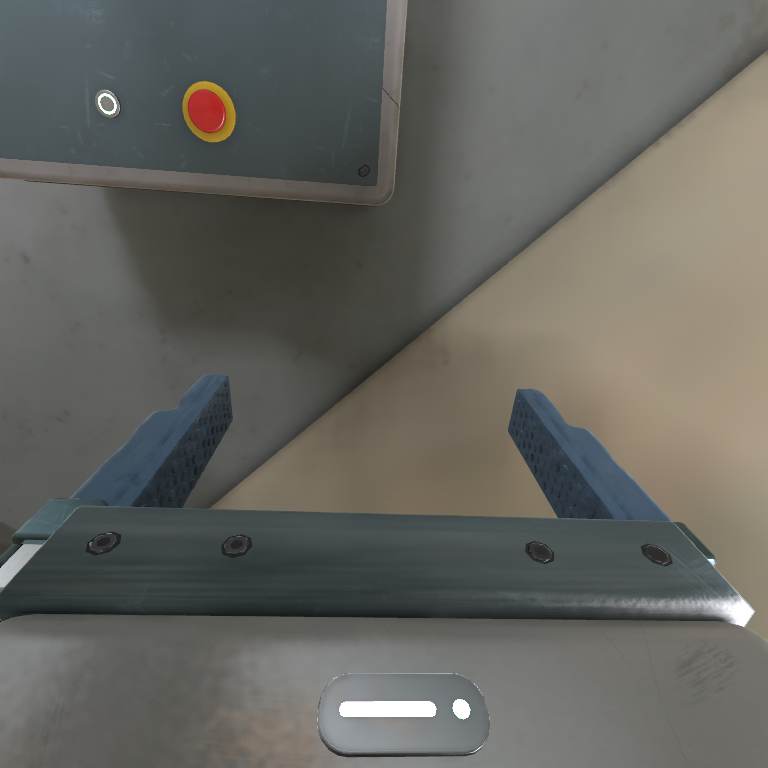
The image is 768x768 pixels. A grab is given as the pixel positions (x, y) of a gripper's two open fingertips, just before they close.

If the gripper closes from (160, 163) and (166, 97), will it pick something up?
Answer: No

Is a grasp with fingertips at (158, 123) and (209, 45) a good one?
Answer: No

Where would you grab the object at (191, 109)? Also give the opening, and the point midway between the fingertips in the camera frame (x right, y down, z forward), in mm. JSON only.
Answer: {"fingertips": [[203, 144], [217, 79]], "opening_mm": 56, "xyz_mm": [-160, -249, 379]}

